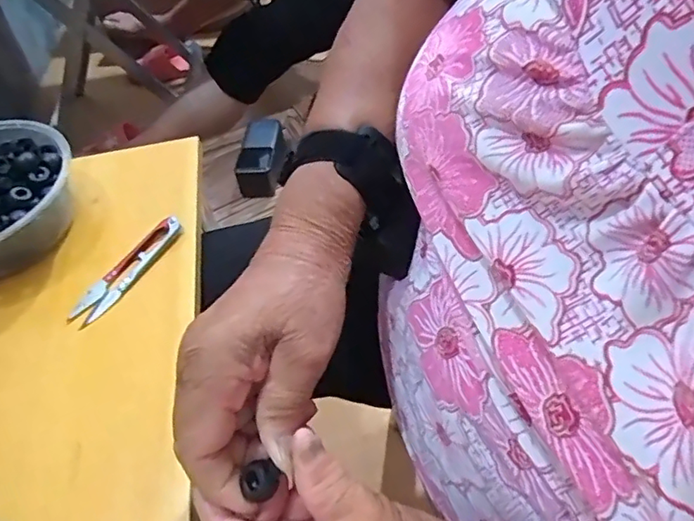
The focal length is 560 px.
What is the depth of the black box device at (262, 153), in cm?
86.7
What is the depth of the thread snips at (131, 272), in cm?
41.7
